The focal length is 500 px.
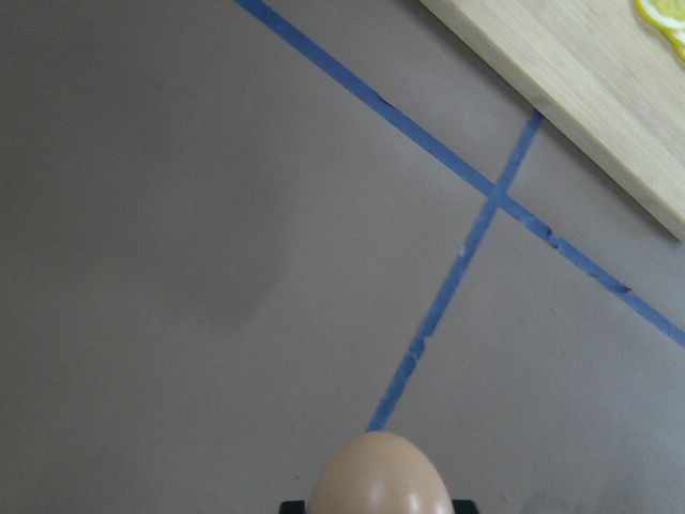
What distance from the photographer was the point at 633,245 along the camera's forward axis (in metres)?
0.357

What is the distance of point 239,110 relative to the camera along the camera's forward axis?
26.0cm

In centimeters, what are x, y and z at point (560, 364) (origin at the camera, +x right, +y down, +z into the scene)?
(14.6, 7.0, 33.4)

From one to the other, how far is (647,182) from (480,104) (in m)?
0.134

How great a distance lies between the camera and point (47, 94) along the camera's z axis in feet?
0.755

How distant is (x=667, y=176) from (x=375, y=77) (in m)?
0.223

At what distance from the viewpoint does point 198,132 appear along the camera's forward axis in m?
0.253

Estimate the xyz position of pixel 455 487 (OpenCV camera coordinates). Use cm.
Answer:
(6.9, 14.0, 30.5)

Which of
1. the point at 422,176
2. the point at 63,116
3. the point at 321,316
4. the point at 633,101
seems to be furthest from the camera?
the point at 633,101

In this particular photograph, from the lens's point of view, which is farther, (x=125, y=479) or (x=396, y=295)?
(x=396, y=295)

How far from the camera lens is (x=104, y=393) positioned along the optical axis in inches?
9.35

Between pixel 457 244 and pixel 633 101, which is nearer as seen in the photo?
pixel 457 244

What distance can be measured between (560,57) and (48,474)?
0.367m

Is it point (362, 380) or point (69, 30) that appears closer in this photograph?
point (69, 30)

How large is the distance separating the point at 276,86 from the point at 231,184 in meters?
0.059

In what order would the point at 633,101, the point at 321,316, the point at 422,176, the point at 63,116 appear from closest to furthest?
the point at 63,116 → the point at 321,316 → the point at 422,176 → the point at 633,101

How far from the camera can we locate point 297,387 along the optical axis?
0.886ft

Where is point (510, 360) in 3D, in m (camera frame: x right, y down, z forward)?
(0.107, 0.064, 0.319)

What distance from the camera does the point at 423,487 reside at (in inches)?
5.89

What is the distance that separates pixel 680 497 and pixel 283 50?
42.3cm

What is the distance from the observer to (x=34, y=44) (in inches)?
8.99

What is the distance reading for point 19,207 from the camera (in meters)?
0.226

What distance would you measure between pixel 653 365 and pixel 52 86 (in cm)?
41.7
